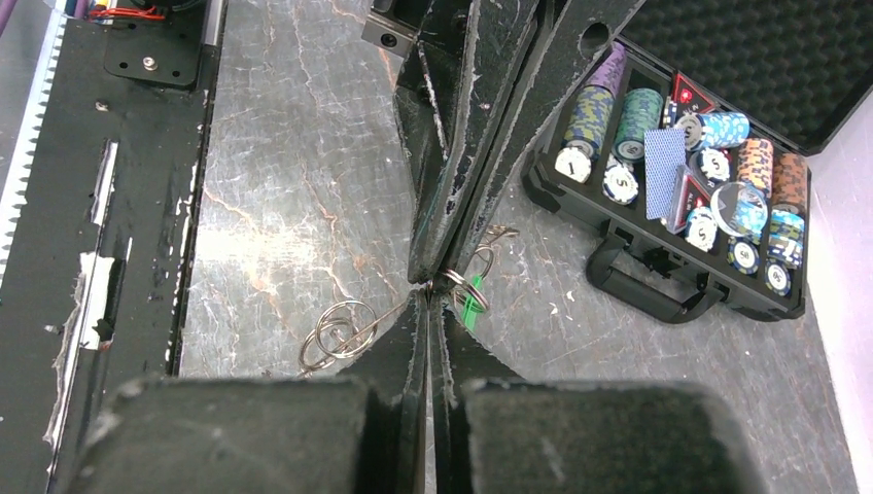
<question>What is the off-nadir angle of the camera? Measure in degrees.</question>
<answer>23</answer>
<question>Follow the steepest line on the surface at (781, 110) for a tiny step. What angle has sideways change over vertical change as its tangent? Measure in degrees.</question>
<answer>63</answer>
